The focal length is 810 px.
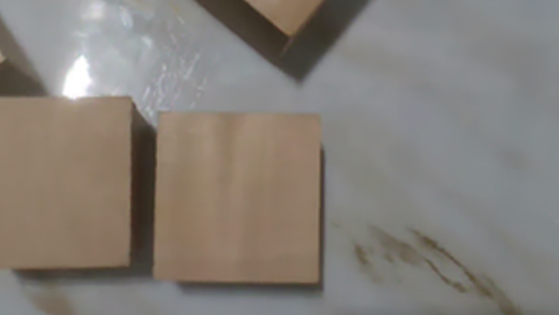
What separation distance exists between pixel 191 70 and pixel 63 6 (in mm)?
61

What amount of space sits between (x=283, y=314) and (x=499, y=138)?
0.119 metres

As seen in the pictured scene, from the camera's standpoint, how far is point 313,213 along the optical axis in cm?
28.6

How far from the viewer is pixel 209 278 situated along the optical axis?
0.283m

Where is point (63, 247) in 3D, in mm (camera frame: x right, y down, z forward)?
(-75, 32, 277)

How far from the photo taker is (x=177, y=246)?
28.2cm

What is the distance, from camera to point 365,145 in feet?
1.145

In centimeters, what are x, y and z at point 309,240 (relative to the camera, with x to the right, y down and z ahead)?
(1.1, 2.9, 28.6)

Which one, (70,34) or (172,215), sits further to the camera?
(70,34)

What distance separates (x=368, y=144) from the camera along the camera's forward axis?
349mm

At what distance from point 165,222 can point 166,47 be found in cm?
9.3

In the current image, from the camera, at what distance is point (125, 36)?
342 mm

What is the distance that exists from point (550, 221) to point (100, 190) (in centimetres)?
19.4

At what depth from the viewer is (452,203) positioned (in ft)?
1.152

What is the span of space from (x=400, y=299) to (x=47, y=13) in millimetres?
193

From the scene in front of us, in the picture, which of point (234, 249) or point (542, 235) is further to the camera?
point (542, 235)

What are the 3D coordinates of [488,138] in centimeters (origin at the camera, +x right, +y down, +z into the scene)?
(8.9, -0.8, 35.4)

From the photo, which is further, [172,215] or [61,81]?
[61,81]

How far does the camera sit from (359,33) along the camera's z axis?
13.85 inches

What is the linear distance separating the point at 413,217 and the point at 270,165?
0.090 metres

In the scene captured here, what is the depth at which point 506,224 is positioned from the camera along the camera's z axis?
0.353 m
